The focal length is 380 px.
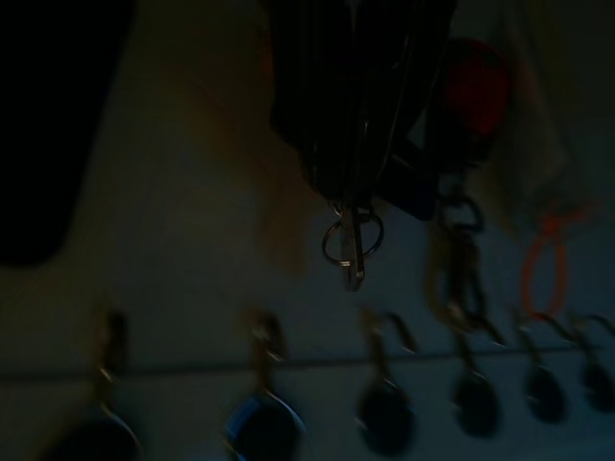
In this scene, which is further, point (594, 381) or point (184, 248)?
point (594, 381)

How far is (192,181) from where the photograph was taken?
13.2 cm

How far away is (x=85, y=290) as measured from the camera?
109 mm

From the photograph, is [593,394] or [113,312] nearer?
[113,312]

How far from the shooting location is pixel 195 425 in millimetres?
107

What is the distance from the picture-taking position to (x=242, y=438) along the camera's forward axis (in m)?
0.112

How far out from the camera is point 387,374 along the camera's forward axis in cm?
14.1

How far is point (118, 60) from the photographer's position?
137mm

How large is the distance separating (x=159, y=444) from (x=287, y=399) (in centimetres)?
3.9

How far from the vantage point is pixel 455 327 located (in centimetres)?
16.0

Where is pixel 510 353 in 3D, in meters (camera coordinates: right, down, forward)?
(0.091, 0.052, 0.168)

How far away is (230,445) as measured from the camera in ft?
0.360

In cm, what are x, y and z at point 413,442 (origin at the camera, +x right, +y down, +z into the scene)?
(3.9, 7.4, 13.7)

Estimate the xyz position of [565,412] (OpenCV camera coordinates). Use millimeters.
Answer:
(119, 81, 174)

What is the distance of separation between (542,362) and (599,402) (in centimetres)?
4.4

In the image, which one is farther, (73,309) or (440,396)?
(440,396)

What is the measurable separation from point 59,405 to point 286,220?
8.7cm

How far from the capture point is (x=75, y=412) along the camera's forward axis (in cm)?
9.7

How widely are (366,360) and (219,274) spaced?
62 millimetres

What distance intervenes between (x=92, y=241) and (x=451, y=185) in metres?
0.145
